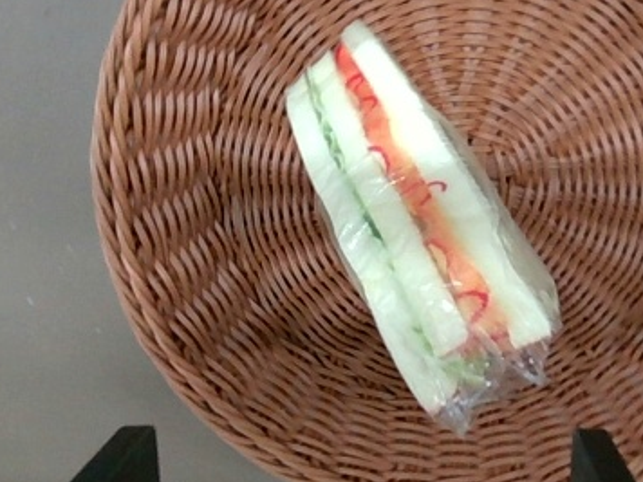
Which is nearer in depth, point (412, 419) or point (161, 33)?

Point (161, 33)

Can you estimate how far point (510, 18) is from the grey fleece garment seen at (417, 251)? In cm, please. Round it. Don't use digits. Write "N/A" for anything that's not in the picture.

N/A

From this vantage point, how far off is point (416, 65)? In cm, please. Round it. Don't use digits.

Twenty-nine centimetres

